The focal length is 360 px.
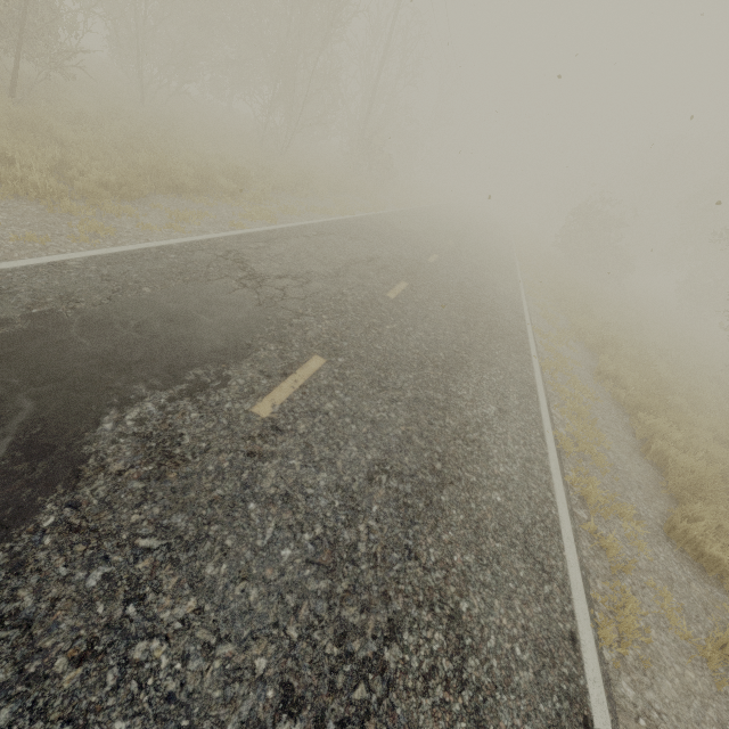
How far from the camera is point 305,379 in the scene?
4.48 metres

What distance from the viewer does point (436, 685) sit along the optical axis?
2.43 metres

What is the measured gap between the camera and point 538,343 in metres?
10.2

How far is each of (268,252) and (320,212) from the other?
615 centimetres

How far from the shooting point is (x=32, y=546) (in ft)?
7.16

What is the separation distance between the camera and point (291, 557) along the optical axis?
2.70m

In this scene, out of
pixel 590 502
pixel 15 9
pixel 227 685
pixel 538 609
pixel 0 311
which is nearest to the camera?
pixel 227 685

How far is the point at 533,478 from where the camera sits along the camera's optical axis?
4.77 meters

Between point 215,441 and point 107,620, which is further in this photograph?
point 215,441

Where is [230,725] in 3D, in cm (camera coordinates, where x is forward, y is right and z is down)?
(190, -70, 188)

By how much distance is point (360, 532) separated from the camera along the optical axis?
3094 mm

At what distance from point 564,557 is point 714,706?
1609 mm

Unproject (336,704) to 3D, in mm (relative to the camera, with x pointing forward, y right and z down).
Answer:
(2139, -164, 1995)

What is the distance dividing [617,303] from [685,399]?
13.4 m

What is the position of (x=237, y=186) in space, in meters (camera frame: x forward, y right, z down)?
(10.48, -3.65, -5.12)

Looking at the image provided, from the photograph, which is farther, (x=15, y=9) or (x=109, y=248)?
(x=15, y=9)

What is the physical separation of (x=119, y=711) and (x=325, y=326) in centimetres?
465

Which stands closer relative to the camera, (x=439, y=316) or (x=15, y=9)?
(x=439, y=316)

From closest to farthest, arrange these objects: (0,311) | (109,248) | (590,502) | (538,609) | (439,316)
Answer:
1. (538,609)
2. (0,311)
3. (590,502)
4. (109,248)
5. (439,316)

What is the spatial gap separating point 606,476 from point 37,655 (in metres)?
6.87

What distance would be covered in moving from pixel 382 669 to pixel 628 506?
4878 mm

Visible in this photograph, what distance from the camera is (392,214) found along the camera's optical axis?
1786cm

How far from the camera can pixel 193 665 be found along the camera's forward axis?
2.03m
